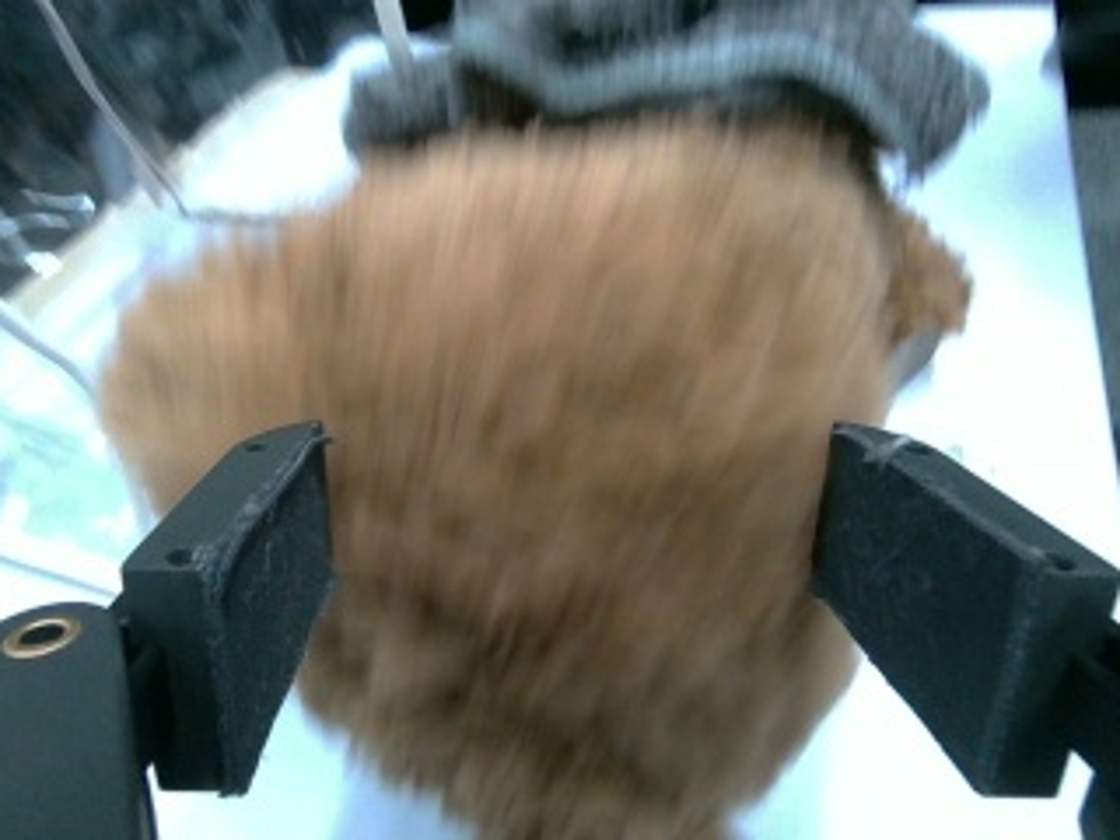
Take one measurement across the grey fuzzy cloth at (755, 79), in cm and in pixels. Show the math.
Physical size ≈ 15.9 cm
Opposite edges: (417, 65), (983, 90)
Apparent size = sqrt((983 - 417)^2 + (90 - 65)^2) = 567 px
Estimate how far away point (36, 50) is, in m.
0.396
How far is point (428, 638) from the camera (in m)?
0.119
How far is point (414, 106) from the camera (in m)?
0.213
